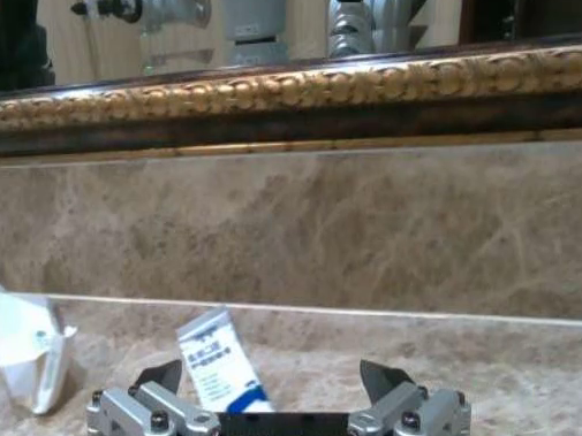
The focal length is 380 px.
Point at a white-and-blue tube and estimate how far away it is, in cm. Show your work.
Location: (218, 371)
Endpoints: (193, 382), (245, 358)
Size in pixels = sqrt((245 - 193)**2 + (382 - 358)**2) = 57 px
Physical size ~ 4.9 cm
Distance from the camera = focal length * physical size / size in pixels = 380 * 4.9 / 57 = 32.7 cm
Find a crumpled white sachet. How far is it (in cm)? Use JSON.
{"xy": [28, 338], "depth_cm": 34.6}
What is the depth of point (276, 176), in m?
0.344
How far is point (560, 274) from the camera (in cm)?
31.8
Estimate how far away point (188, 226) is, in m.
0.381
